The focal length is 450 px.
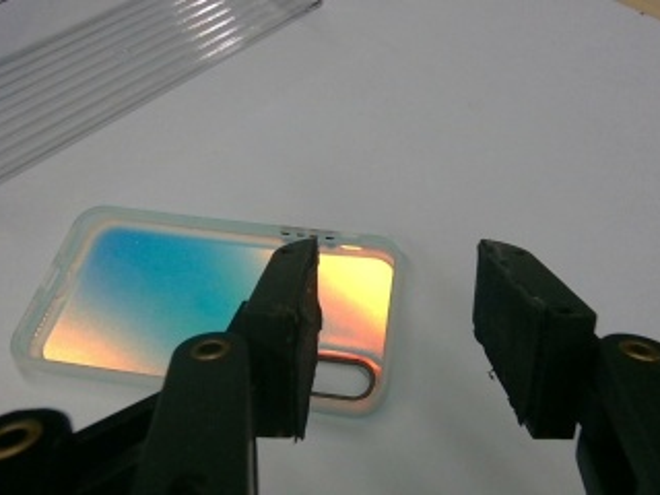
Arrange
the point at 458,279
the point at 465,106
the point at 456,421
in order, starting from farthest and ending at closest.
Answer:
the point at 465,106, the point at 458,279, the point at 456,421

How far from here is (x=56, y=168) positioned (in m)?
0.236

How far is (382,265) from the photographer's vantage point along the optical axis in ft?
0.636

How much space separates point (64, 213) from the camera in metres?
0.221

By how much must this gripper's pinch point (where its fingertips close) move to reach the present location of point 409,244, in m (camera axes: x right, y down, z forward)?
(0.019, -0.008, 0.087)

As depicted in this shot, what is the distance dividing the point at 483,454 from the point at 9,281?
0.208 meters

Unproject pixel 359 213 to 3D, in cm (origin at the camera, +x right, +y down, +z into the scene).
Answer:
(1.4, -1.6, 20.9)

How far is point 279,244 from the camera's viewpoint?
8.01 inches

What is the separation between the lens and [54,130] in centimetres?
24.8

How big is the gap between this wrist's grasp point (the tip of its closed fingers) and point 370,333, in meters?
0.073

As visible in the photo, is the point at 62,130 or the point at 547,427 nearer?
the point at 547,427

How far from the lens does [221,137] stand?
239 mm

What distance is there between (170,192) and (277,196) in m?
0.053

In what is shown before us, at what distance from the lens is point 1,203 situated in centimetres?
22.7

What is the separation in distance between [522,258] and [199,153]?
18.9 centimetres

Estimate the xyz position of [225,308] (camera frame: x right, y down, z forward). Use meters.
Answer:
(-0.043, 0.025, 0.189)

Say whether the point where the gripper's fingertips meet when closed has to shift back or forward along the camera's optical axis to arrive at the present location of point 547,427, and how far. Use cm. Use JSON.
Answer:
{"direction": "back", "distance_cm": 3.8}

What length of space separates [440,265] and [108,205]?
15.9 centimetres

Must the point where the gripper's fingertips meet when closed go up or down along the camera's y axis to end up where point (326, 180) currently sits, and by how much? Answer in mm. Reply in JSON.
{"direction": "up", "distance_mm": 39}

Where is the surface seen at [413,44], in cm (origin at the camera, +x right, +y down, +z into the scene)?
(5.1, -12.3, 26.8)

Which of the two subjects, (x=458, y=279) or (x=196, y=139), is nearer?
(x=458, y=279)

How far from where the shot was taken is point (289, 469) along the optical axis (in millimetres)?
157

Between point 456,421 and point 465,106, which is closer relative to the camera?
point 456,421

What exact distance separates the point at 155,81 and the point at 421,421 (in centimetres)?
23.0

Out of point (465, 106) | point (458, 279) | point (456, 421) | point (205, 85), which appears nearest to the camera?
point (456, 421)

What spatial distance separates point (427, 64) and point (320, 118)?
2.93 inches

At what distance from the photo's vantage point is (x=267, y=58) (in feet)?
0.883
